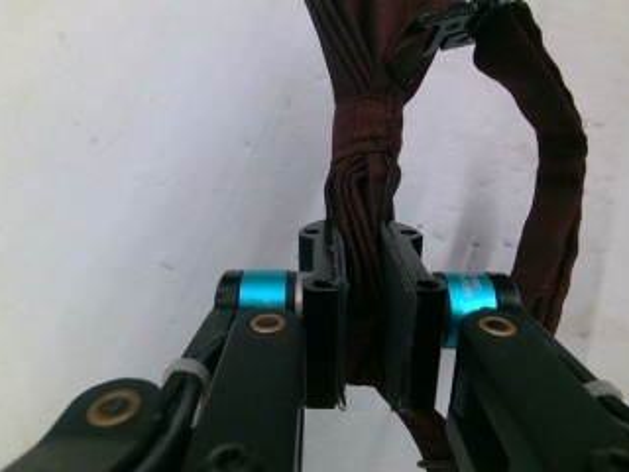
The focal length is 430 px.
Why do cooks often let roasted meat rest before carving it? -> Resting helps the meat hold on to its juices when it's cut.
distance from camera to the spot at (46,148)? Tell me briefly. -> About 0.194 m from the camera.
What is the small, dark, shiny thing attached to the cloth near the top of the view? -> A black buckle or clip.
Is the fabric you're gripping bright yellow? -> No, it's dark reddish-brown.
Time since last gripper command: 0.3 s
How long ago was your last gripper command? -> 0.3 seconds ago.
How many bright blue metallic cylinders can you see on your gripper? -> There are two bright blue cylinders.
